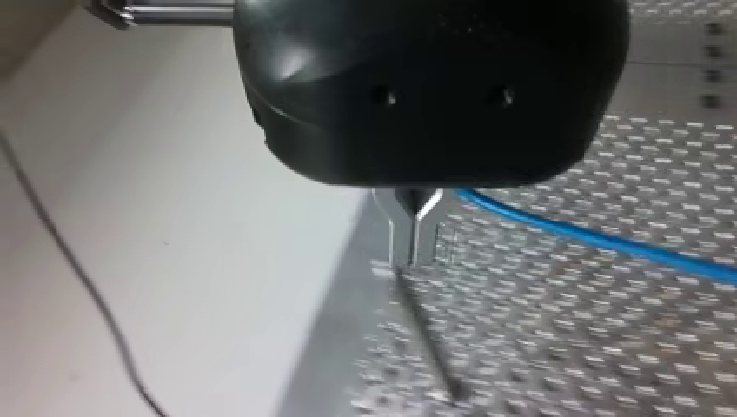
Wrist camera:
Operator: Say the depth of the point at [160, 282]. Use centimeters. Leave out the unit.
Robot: 46.4
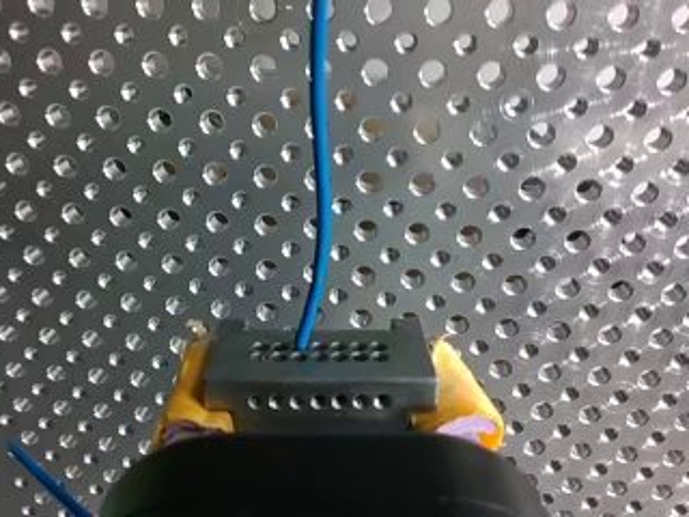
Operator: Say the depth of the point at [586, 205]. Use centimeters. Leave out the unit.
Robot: 24.8
